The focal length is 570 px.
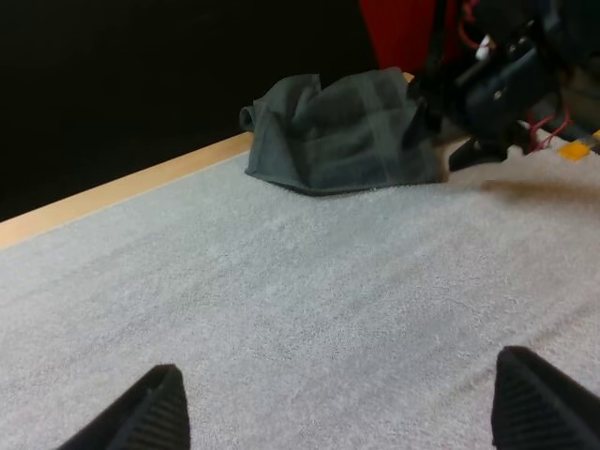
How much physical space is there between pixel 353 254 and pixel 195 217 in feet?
0.54

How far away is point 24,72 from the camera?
2.160 feet

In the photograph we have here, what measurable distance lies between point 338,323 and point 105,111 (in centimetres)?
42.0

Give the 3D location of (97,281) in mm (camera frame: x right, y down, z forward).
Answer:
(-179, 40, 477)

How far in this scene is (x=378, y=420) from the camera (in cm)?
43.3

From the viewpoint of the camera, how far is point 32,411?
0.38 meters

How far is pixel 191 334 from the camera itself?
0.45 metres

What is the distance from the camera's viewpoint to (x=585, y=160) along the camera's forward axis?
0.70 metres

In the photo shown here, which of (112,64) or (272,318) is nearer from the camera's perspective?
(272,318)

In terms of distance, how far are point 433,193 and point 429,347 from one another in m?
0.23

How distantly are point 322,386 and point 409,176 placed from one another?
32.1 centimetres

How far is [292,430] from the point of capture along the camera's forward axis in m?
0.41

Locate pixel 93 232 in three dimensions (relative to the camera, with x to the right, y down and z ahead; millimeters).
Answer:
(-201, -1, 526)

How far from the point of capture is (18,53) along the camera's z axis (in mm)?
656

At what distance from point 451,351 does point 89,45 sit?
0.54m

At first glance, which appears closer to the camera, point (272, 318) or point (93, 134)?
point (272, 318)

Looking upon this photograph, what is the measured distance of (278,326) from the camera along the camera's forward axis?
481mm

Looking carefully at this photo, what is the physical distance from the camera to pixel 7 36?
0.65 m

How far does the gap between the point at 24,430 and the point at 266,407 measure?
158 millimetres

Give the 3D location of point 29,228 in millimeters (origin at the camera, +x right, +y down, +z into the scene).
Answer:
(-260, -5, 529)

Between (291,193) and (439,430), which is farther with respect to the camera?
(291,193)
